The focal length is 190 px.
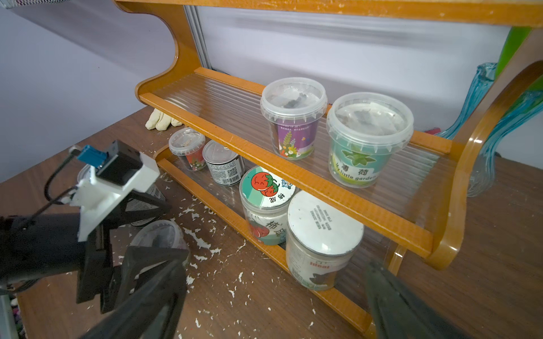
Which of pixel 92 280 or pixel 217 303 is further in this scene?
pixel 217 303

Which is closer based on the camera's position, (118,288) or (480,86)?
(118,288)

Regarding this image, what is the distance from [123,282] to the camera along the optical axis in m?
0.18

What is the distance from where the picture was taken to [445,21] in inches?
3.85

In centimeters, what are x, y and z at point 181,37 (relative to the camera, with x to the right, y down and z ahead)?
(-17.5, -22.9, 36.5)

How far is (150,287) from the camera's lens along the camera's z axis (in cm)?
7.4

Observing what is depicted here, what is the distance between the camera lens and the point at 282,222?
10.16 inches

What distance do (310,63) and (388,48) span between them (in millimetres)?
201

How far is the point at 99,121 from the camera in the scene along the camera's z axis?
62.4 cm

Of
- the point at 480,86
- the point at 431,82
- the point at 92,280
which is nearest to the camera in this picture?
the point at 92,280

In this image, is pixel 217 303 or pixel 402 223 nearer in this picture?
pixel 402 223

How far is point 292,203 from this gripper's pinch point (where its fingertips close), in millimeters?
132

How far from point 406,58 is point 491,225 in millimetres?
334

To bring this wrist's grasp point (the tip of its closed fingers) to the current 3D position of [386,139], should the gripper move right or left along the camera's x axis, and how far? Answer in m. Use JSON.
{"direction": "right", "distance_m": 0.085}

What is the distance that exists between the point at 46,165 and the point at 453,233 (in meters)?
0.80

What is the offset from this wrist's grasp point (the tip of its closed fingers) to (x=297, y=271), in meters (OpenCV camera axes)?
(0.032, 0.073, 0.143)

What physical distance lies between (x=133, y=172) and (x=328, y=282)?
251 millimetres

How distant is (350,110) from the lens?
0.18 metres

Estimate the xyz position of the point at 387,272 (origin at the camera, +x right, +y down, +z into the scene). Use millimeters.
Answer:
(50, 43, 83)

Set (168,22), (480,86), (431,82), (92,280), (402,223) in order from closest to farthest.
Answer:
(402,223), (92,280), (480,86), (168,22), (431,82)

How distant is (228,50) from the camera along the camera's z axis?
74.4 centimetres

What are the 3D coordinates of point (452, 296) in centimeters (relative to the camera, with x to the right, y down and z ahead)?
(24.2, 16.4, 25.4)

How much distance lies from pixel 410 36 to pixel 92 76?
856 millimetres

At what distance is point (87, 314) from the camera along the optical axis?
0.898 feet

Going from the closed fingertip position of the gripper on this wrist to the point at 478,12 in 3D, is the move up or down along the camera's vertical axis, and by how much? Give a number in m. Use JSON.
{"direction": "up", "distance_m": 0.119}

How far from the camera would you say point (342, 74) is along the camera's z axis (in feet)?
1.70

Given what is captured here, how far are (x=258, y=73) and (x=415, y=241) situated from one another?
68.6 centimetres
